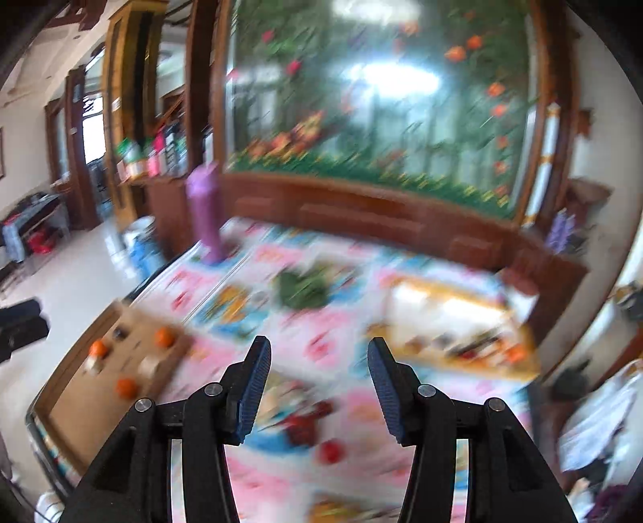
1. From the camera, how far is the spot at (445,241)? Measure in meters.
1.199 meters.
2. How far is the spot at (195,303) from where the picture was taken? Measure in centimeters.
43.4 centimeters.
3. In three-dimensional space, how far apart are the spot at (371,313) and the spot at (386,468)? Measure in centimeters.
27.6 centimeters.
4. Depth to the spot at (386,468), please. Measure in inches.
8.8 inches.
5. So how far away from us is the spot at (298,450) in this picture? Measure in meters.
0.245 meters.
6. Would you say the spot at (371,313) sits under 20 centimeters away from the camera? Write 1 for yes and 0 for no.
0
